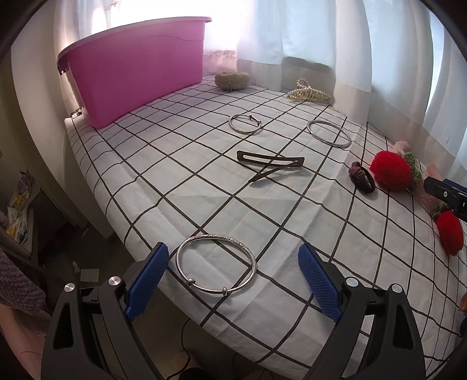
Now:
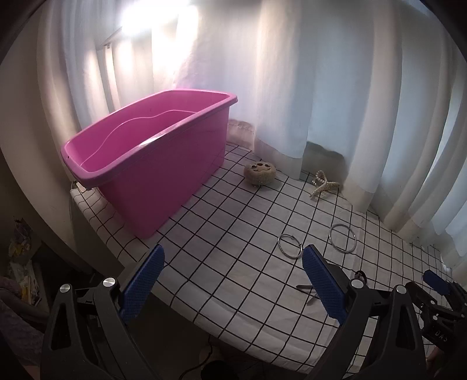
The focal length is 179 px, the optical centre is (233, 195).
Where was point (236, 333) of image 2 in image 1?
[123, 203]
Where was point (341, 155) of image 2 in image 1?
[327, 65]
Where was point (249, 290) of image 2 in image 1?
[169, 155]
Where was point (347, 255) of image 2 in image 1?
[336, 149]
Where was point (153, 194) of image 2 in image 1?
[112, 77]
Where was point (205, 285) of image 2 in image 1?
[125, 151]
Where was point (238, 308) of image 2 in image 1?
[143, 173]
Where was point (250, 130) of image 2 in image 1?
[233, 56]
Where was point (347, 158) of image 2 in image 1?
[332, 66]
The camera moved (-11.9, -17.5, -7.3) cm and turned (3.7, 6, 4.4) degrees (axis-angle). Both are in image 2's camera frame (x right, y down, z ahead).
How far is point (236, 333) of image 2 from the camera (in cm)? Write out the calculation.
Same point in image 1: (123, 203)
Lens distortion: too large to triangulate
Estimated depth ≈ 20.3 cm
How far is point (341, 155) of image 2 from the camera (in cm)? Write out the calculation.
Same point in image 1: (327, 65)
Lens distortion: too large to triangulate
Estimated depth ≈ 38.4 cm
